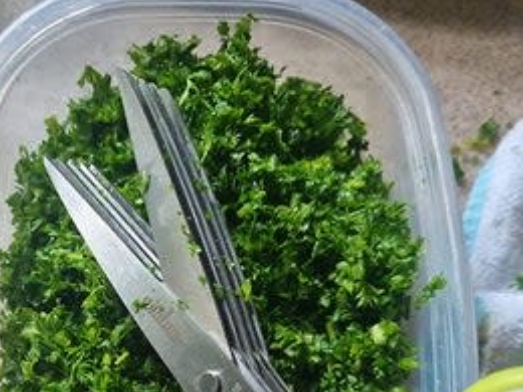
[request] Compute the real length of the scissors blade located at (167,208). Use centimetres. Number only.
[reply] 8.2
